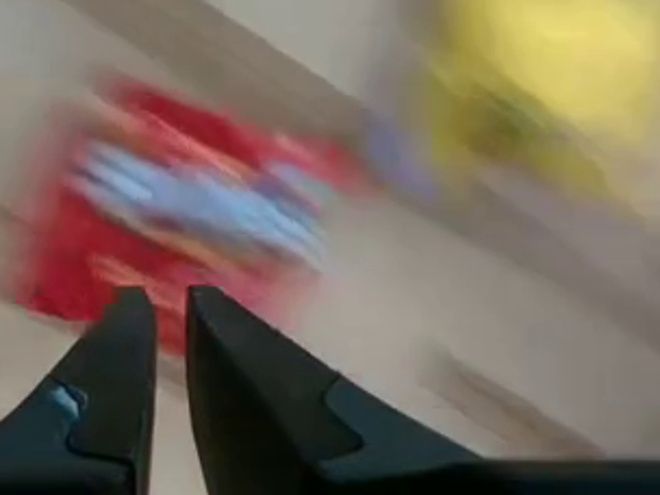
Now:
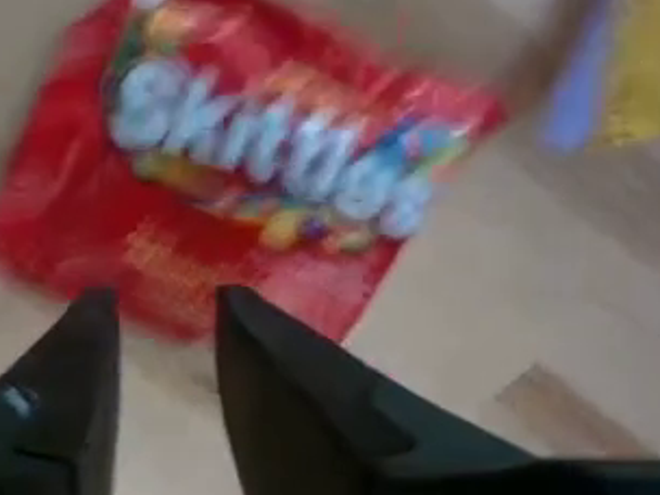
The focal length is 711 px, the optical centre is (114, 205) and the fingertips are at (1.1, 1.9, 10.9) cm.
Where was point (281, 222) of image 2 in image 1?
[220, 252]
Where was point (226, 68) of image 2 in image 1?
[162, 150]
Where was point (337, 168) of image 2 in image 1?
[251, 210]
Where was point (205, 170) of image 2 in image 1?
[163, 221]
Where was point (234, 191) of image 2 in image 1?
[187, 234]
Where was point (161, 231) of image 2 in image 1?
[140, 266]
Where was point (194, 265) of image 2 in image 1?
[167, 291]
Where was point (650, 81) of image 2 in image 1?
[447, 131]
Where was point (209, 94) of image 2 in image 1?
[153, 168]
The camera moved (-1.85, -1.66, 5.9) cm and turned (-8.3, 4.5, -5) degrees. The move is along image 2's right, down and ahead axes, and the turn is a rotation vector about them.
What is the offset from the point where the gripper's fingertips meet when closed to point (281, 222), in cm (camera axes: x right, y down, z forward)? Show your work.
Same point in image 1: (220, 252)
Lens distortion: small
Corrected for the turn = (220, 252) rotated by (8.3, -4.5, 5) degrees = (163, 156)
Parallax in x = 163 - 281 = -118 px
Pixels from centre = 163 - 114 = 49 px
Depth = (focal length * move right - pixels from centre * move ahead) / parallax = (711 * (-1.85) - 49 * 5.9) / (-118) = (-1315.35 - 289.1) / (-118) = -1604.45 / (-118) = 13.6 cm
Right of the camera = (x - centre x) * depth / focal length = (281 - 114) * 13.6 / 711 = 3.2 cm
Down from the camera = (y - centre y) * depth / focal length = (222 - 205) * 13.6 / 711 = 0.3 cm
Offset = (right, down, depth) - fingertips = (3.2, 0.3, 13.6) - (1.1, 1.9, 10.9) = (2.1, -1.6, 2.7) cm
If I closed now, would that point be between the fingertips? no
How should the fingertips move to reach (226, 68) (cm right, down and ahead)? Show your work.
Same point in image 1: (162, 150)
Lens distortion: small
Corrected for the turn = (162, 150) rotated by (8.3, -4.5, 5) degrees = (116, 47)
Parallax in x = 116 - 226 = -110 px
Pixels from centre = 116 - 114 = 2 px
Depth = (focal length * move right - pixels from centre * move ahead) / parallax = (711 * (-1.85) - 2 * 5.9) / (-110) = (-1315.35 - 11.8) / (-110) = -1327.15 / (-110) = 12.1 cm
Right of the camera = (x - centre x) * depth / focal length = (226 - 114) * 12.1 / 711 = 1.9 cm
Down from the camera = (y - centre y) * depth / focal length = (68 - 205) * 12.1 / 711 = -2.3 cm
Offset = (right, down, depth) - fingertips = (1.9, -2.3, 12.1) - (1.1, 1.9, 10.9) = (0.8, -4.2, 1.2) cm
If I closed now, would that point be between the fingertips? no
